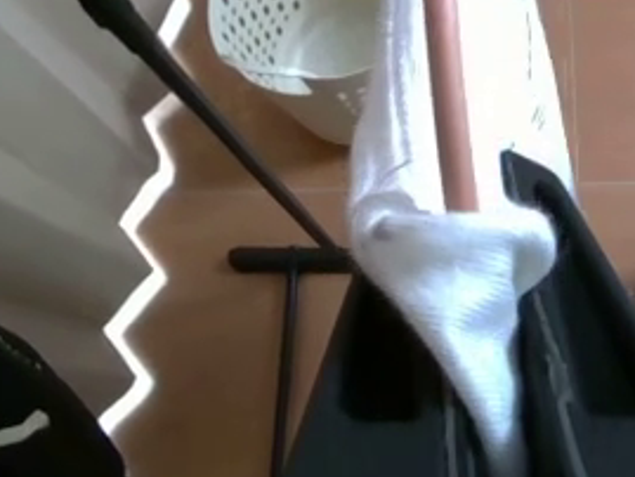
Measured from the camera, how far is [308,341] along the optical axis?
1375mm

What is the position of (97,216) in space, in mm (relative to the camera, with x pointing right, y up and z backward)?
(-365, 39, -1355)

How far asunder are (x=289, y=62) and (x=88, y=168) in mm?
430

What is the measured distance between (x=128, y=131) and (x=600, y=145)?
32.81 inches

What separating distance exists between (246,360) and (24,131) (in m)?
0.544

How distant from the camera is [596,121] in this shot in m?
1.318

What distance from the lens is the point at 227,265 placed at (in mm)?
1490

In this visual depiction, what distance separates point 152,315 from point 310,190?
0.381m

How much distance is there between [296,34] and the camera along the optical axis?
4.843 feet

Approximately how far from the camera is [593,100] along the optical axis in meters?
1.331

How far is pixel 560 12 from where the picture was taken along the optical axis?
4.578 feet

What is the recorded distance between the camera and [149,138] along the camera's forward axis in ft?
4.871

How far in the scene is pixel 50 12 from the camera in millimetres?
1161

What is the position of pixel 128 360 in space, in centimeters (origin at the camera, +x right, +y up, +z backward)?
(-34.7, -22.6, -150.0)

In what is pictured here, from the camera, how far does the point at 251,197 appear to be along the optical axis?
152.0 centimetres

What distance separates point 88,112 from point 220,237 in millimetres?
355

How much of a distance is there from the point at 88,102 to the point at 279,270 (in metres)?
0.438

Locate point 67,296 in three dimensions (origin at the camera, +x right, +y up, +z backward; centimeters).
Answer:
(-39.3, -9.1, -128.7)
